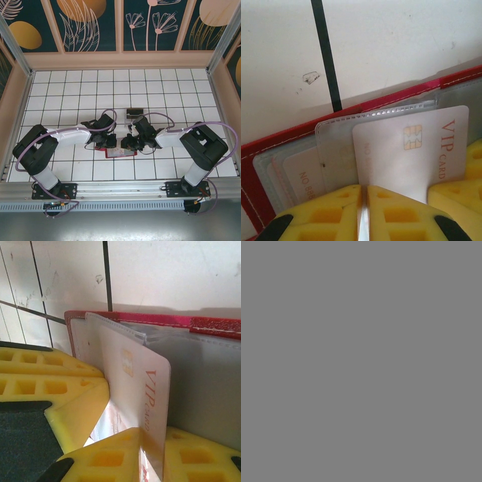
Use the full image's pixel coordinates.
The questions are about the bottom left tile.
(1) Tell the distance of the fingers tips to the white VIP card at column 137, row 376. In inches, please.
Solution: Estimated at 1.3 inches.
